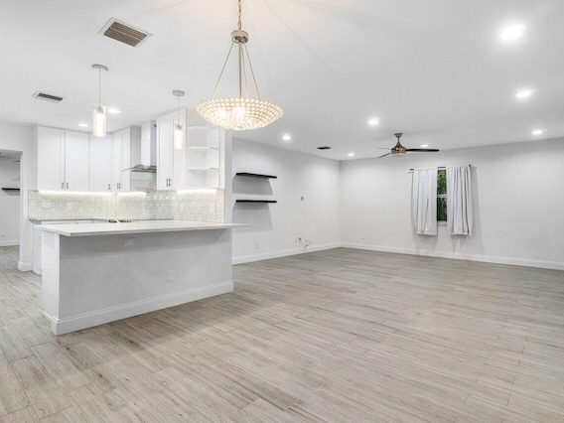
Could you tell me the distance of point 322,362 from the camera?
8.17ft

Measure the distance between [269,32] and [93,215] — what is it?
223 inches

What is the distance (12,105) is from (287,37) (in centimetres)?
435

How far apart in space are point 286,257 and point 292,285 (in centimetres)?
267

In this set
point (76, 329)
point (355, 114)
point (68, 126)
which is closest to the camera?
point (76, 329)

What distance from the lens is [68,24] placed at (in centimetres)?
251

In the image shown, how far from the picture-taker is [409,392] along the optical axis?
2088mm

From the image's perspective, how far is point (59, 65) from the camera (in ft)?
10.7

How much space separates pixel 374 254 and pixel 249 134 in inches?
174

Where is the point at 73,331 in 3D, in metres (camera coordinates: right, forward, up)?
(-2.00, 3.08, -1.15)

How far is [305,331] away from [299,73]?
266cm

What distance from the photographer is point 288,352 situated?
268 cm

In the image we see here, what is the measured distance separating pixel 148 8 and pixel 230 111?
2.92 feet

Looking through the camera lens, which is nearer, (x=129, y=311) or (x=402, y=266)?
(x=129, y=311)

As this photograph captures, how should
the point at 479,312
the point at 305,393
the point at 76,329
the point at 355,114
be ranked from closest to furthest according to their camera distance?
1. the point at 305,393
2. the point at 76,329
3. the point at 479,312
4. the point at 355,114

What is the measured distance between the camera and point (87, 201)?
21.2ft

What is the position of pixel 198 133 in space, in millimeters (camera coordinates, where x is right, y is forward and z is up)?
(-1250, 4751, 1164)

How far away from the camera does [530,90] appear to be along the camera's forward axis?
3.76 metres

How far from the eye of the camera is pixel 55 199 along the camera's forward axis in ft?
20.0

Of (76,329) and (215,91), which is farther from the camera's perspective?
(215,91)

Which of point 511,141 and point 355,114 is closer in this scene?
point 355,114

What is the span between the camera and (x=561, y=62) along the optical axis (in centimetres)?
301

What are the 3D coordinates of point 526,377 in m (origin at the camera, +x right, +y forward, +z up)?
(1.77, 2.28, -1.20)
